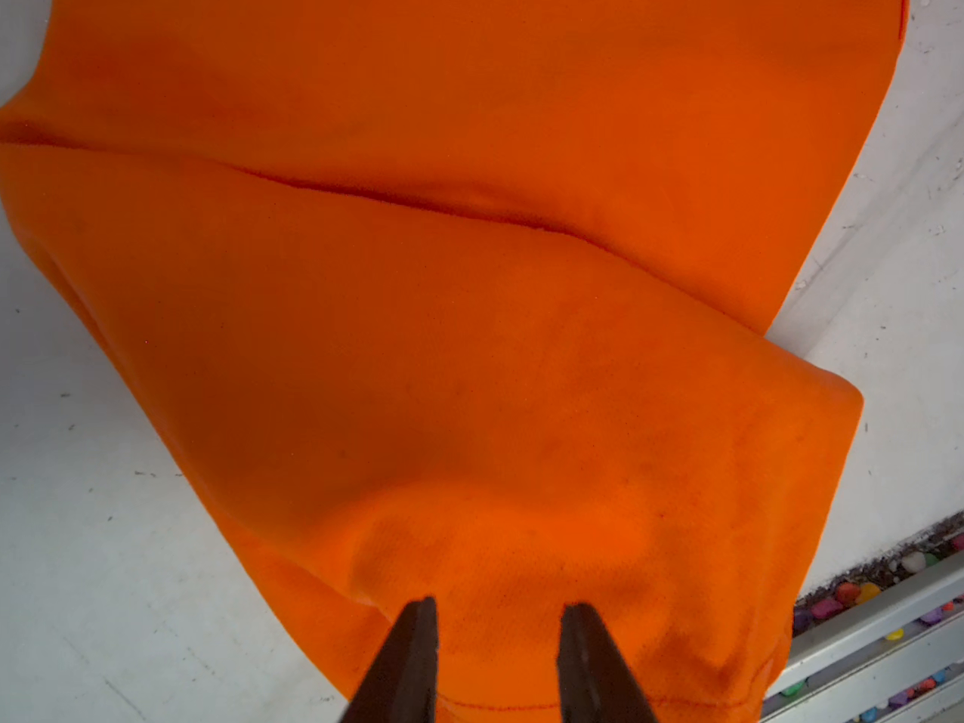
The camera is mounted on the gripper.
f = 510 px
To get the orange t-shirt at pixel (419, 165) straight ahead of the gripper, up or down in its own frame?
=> Up.
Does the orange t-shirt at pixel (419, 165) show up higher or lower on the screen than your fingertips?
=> Higher.
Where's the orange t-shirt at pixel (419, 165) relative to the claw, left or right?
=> Left.
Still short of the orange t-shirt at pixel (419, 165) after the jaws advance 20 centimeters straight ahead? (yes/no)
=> No
